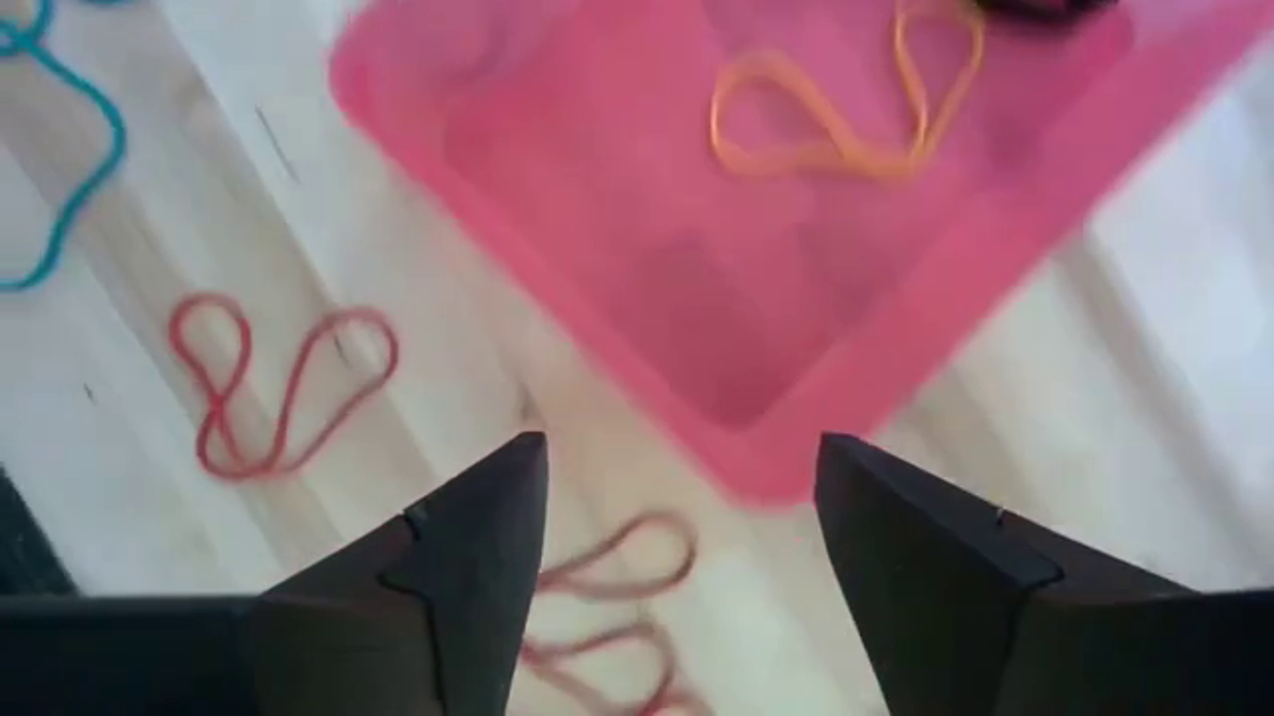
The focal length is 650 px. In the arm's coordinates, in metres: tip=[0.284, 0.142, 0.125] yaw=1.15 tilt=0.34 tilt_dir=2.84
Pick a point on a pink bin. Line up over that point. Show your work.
Pink bin: pixel (771, 297)
Where the gripper would land: (678, 399)
Error right in the image ≈ 0.035 m
Error up in the image ≈ 0.040 m
Image right, in the arm's axes = (cos(yaw), sin(yaw)) = (cos(1.15), sin(1.15)) = (0.408, 0.913)
Image up, in the arm's axes = (-sin(yaw), cos(yaw)) = (-0.913, 0.408)
Move = error right × image right + error up × image up = 0.035 × (0.408, 0.913) + 0.040 × (-0.913, 0.408) = (-0.022, 0.048) m
Goal = tip + move = (0.284, 0.142) + (-0.022, 0.048) = (0.262, 0.190) m
Length of the move = √((-0.022)² + 0.048²) = 0.053 m
Lined up already (within 0.02 m)? 0.053 ≥ 0.02, so no
